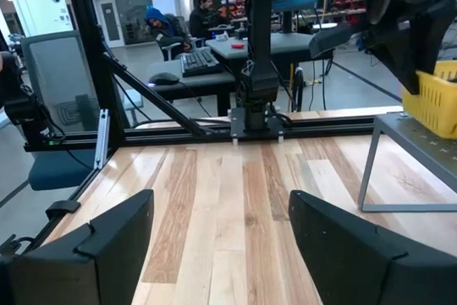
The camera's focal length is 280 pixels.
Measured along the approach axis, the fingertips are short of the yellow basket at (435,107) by 7 inches.
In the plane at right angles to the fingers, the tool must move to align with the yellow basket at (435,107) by 9 inches right and 0 inches up.
